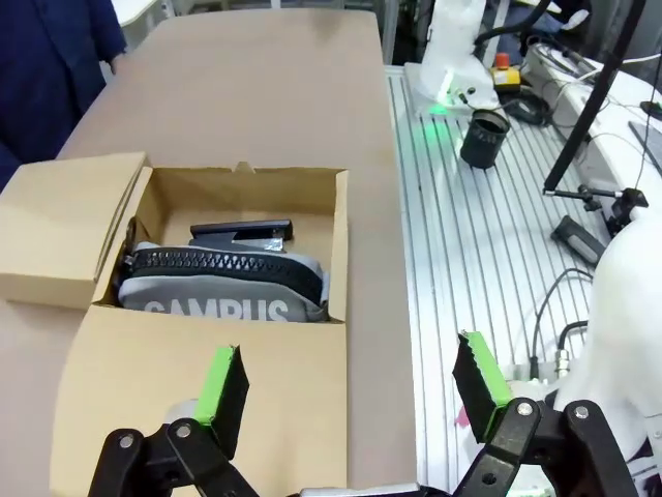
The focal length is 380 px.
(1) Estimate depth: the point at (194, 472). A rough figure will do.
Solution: The depth is 7 centimetres.
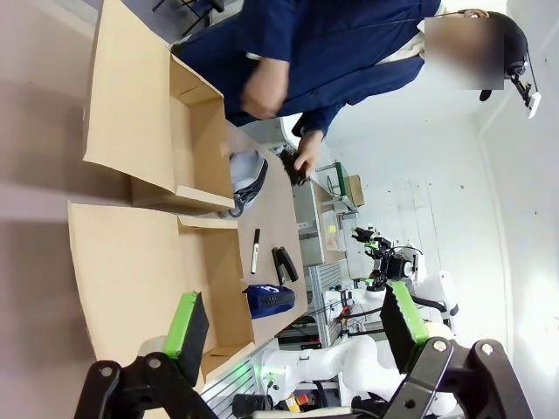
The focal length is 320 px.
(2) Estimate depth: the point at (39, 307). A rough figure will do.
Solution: The depth is 27 centimetres.
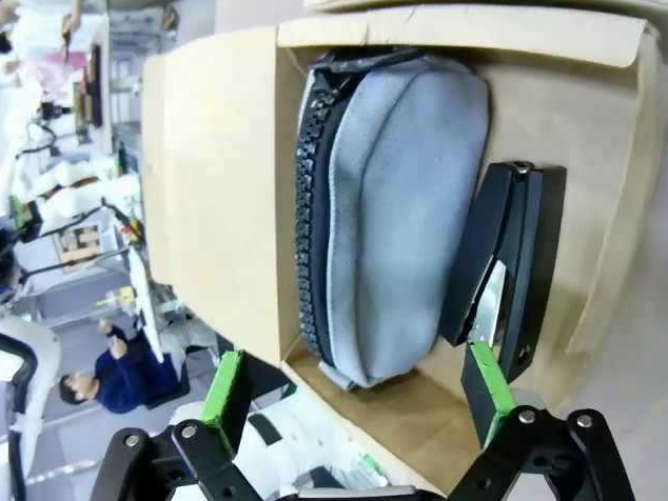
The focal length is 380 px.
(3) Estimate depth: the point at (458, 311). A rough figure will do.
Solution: The depth is 22 centimetres.
